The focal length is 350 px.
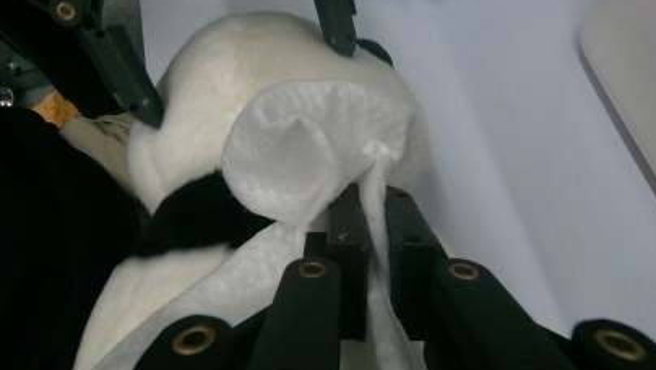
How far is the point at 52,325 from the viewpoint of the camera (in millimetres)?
262

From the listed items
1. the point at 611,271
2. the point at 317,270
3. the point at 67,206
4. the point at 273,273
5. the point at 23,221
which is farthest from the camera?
the point at 67,206

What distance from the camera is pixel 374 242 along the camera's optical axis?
0.09m

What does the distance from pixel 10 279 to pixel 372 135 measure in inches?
11.32

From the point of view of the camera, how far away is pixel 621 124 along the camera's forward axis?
0.768 feet

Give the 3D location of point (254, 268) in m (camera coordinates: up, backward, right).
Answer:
(-0.022, -0.093, -0.019)

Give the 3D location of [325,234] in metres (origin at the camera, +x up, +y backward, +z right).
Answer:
(-0.013, -0.091, -0.001)

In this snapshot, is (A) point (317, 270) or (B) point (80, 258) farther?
(B) point (80, 258)

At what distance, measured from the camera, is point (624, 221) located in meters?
0.21

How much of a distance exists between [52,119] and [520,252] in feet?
4.36

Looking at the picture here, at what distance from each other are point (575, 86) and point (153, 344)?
11.62 inches

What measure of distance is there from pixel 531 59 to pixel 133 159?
0.27m

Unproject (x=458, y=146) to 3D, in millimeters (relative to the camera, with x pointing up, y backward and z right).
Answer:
(26, -237, 88)

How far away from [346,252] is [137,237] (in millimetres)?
325

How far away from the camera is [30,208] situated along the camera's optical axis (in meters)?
0.28

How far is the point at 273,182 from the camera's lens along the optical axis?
0.10 m

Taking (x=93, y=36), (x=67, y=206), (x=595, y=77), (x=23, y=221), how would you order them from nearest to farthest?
(x=93, y=36)
(x=595, y=77)
(x=23, y=221)
(x=67, y=206)

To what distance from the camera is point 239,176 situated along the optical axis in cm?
10.3

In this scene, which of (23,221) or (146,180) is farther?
(23,221)

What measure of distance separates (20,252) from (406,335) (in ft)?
1.01

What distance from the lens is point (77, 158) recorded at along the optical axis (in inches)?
13.42

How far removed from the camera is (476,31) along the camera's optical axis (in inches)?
10.65

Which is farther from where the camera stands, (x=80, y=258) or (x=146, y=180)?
(x=80, y=258)
